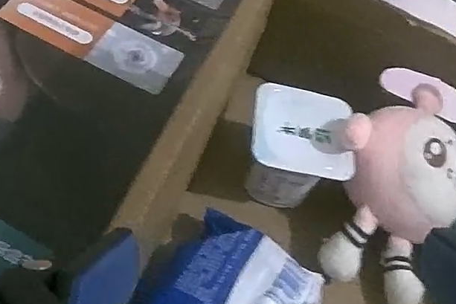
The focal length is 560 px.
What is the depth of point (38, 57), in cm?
44.0
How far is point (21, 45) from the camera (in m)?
0.441
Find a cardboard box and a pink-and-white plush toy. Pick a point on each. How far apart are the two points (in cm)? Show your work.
Cardboard box: at (302, 28), depth ≈ 38.9 cm
Pink-and-white plush toy: at (405, 186), depth ≈ 32.7 cm
Gap in the image plane ≈ 11.9 cm
Depth gap = 38.9 - 32.7 = 6.2 cm
Distance = √(gap in the image plane² + depth gap²) = √(11.9² + 6.2²) = 13.4 cm
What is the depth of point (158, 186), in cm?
23.1
